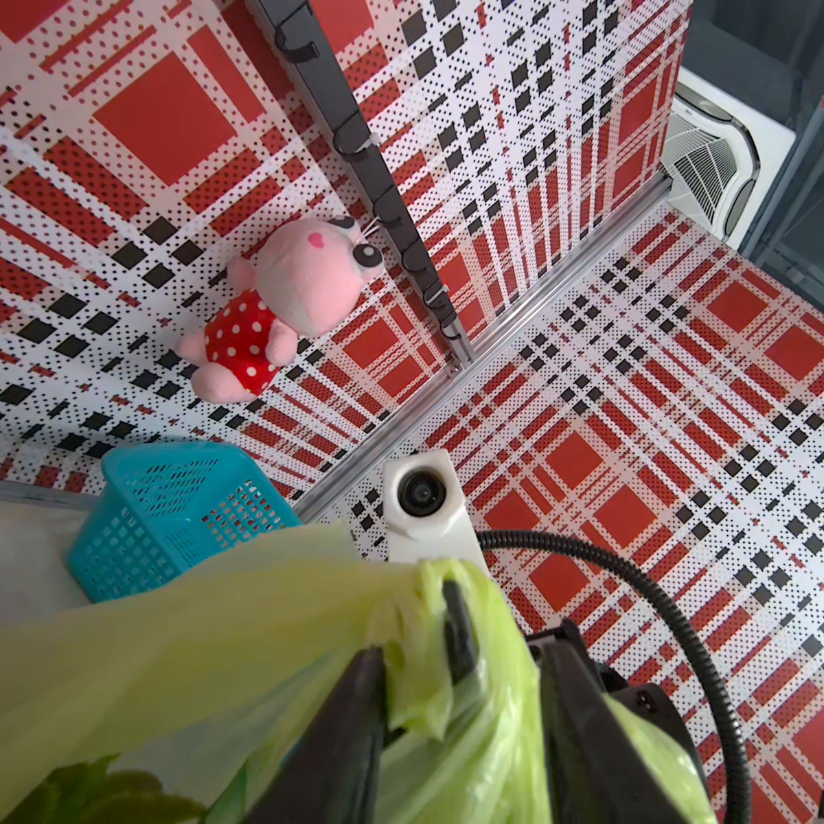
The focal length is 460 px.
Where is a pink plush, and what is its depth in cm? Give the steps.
Position in the image: (299, 290)
Opposite edges: (197, 370), (360, 226)
Span in the image = sqrt((360 - 197)^2 + (370 - 226)^2) = 217 px
Actual span ≈ 20.4 cm
Distance = focal length * actual span / span in the image = 460 * 20.4 / 217 = 43.2 cm
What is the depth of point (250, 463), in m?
0.648
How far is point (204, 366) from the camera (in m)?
0.418
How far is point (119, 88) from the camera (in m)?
0.319
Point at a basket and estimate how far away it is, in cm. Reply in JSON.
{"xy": [189, 499], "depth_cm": 60.6}
